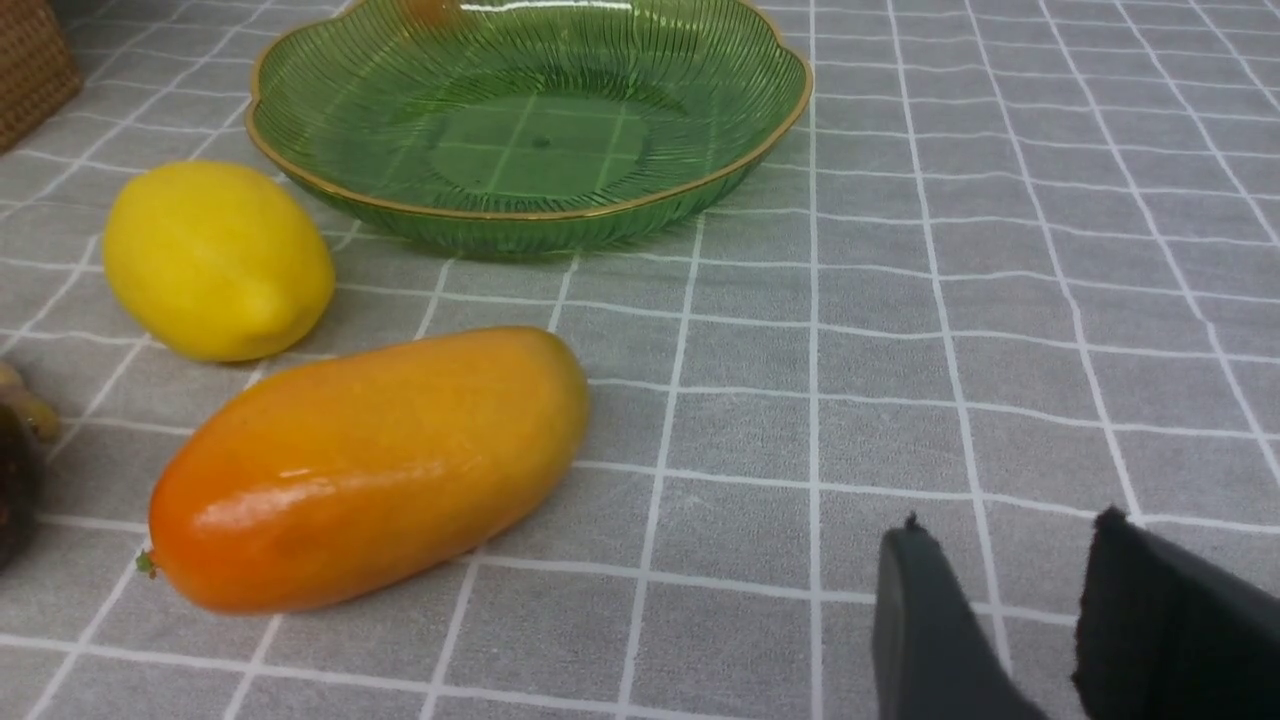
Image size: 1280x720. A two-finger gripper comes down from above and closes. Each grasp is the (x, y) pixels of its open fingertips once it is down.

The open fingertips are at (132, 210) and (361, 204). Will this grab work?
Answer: No

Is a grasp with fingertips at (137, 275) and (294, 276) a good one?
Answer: No

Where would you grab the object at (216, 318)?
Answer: [[113, 324], [321, 222]]

